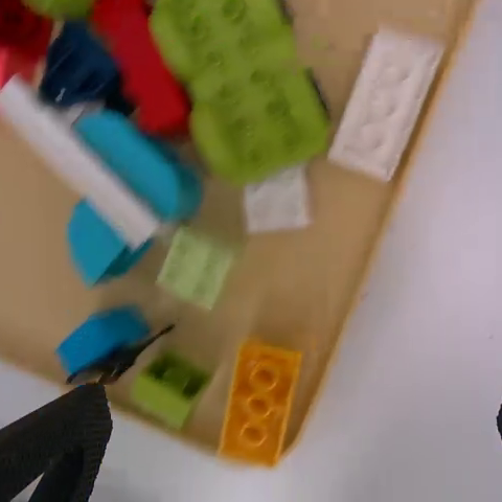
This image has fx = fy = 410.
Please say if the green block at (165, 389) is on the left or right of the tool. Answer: Looks like left.
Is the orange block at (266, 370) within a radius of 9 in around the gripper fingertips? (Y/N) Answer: Y
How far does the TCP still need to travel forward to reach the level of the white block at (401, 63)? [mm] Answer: It's 138 mm.
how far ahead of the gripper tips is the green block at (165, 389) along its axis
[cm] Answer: Looks like 8.6 cm.
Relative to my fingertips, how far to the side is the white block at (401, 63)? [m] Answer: Just about 0.044 m to the right.
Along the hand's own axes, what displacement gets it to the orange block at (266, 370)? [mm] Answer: It's 20 mm to the left, 73 mm down and 92 mm forward in the gripper's frame.
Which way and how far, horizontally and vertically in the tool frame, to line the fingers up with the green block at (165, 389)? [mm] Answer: To line the gripper up with the green block at (165, 389) in its own frame, it should move 71 mm to the left and 81 mm down.
